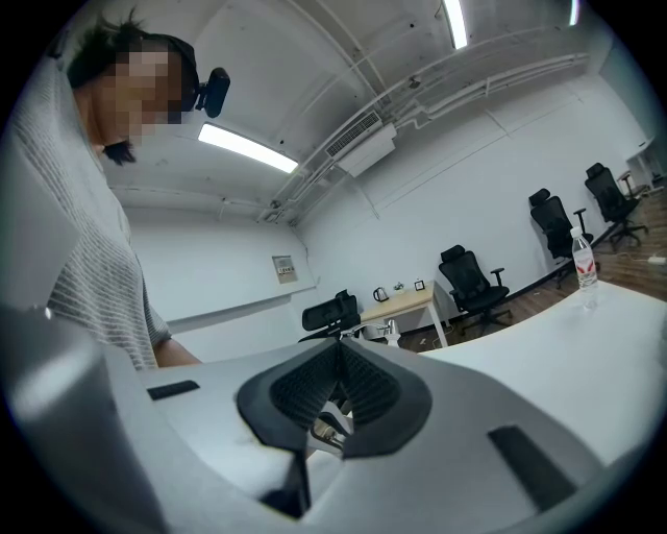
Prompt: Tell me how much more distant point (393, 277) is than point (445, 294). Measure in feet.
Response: By about 1.5 feet.

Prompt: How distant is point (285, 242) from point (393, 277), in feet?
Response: Best guess: 7.4 feet.

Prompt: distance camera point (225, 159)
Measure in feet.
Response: Estimated at 5.6 feet.

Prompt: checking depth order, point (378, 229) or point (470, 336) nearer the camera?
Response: That's point (470, 336).

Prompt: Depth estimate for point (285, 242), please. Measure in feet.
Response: Looks like 10.7 feet.

